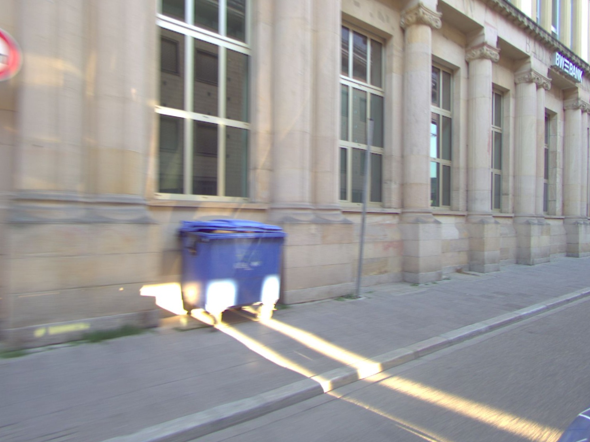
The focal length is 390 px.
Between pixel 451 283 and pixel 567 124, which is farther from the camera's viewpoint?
pixel 567 124

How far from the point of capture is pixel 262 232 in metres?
5.20

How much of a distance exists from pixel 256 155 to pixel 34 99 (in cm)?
335

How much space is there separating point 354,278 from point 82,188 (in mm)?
5175

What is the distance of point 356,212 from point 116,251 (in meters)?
4.87

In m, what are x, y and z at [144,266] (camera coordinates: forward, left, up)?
(4.81, 1.88, -0.54)

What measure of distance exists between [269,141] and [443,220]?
4.68 m

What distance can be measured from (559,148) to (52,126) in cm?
1713

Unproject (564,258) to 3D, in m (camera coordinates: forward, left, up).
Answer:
(13.99, -9.24, -1.25)

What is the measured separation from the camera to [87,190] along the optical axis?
463 cm

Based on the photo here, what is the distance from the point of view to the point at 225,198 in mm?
6471

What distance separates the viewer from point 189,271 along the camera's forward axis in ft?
18.1

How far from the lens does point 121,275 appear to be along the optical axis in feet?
15.2

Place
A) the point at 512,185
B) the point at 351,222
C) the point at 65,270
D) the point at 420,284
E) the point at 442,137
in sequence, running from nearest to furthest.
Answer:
the point at 65,270 → the point at 351,222 → the point at 420,284 → the point at 442,137 → the point at 512,185

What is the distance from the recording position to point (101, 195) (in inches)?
182

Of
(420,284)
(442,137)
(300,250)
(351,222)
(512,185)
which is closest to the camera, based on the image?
(300,250)

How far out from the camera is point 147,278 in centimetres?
484

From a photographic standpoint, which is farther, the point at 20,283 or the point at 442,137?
the point at 442,137

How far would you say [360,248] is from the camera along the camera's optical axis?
802 cm

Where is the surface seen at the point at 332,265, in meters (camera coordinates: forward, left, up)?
(6.92, -0.66, -0.76)

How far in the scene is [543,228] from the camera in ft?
42.3

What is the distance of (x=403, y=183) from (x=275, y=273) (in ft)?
16.2

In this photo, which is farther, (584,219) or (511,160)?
(584,219)
